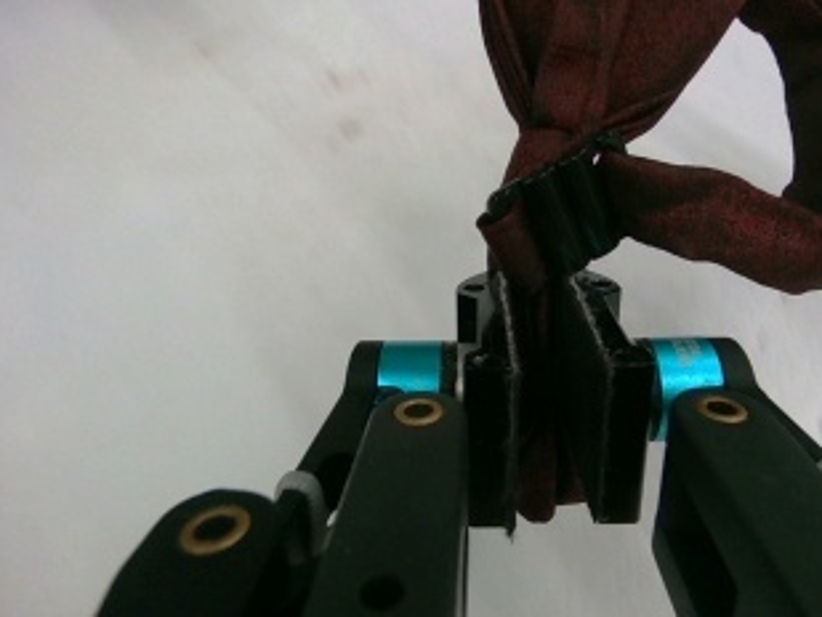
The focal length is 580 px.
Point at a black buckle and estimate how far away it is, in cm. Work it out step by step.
Location: (562, 192)
Endpoints: (549, 166), (595, 255)
Span in pixels = √((595 − 549)² + (255 − 166)²) = 100 px
Physical span ≈ 1.6 cm
Depth = focal length × physical span / span in pixels = 580 × 1.6 / 100 = 9.3 cm
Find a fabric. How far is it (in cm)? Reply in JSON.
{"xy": [599, 46], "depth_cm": 9.2}
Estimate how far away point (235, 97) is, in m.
0.239
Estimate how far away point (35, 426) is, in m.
0.171
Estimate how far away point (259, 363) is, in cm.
17.5
